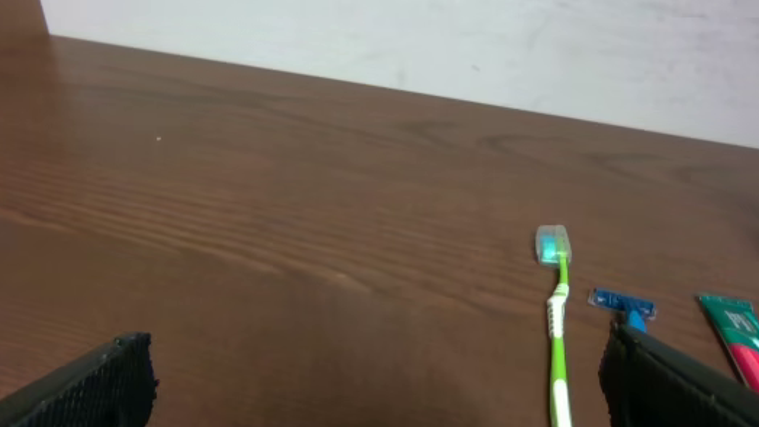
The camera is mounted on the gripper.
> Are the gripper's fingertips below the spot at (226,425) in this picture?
no
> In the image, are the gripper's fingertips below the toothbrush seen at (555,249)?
yes
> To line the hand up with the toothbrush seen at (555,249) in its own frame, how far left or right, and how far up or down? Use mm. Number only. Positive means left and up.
-141, -127
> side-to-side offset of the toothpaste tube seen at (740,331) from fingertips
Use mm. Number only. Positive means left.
-241
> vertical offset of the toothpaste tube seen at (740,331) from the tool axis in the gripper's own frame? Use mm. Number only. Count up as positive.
-145
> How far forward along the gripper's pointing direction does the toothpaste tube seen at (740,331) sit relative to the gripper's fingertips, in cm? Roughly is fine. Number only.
16
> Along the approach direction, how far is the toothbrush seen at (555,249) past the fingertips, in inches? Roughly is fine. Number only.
9
